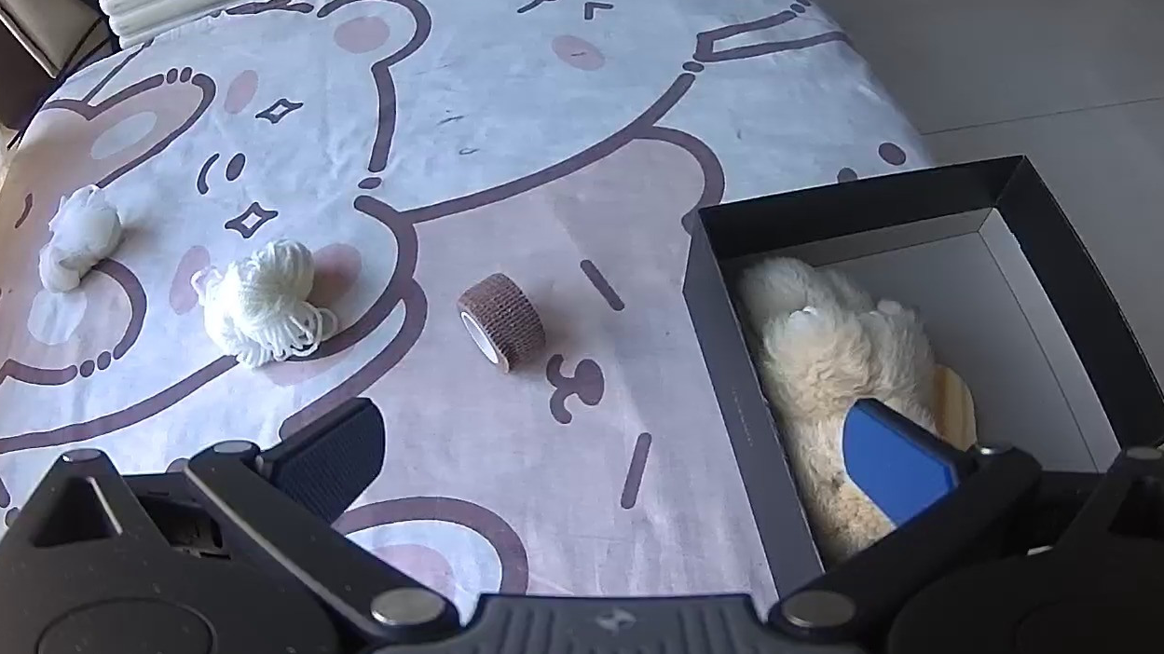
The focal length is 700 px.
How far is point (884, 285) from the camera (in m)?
0.36
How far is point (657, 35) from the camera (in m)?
0.49
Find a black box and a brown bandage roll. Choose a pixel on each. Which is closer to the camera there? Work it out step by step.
Black box: pixel (975, 246), depth ≈ 38.0 cm
Brown bandage roll: pixel (503, 326), depth ≈ 31.2 cm
Comparison: 31.2 < 38.0
Closer: brown bandage roll
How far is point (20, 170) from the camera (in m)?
0.45
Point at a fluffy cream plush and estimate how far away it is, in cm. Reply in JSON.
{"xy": [829, 347], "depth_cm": 26.3}
